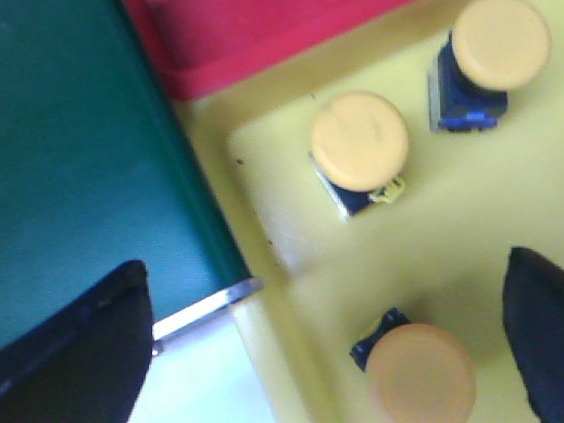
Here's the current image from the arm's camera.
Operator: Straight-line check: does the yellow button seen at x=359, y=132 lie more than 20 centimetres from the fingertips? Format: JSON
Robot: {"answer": false}
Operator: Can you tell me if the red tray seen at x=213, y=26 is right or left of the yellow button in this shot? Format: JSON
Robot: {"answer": "left"}
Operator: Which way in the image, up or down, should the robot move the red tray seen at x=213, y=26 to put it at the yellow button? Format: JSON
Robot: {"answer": "down"}
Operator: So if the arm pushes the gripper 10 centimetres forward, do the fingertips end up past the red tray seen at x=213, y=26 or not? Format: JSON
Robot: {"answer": false}
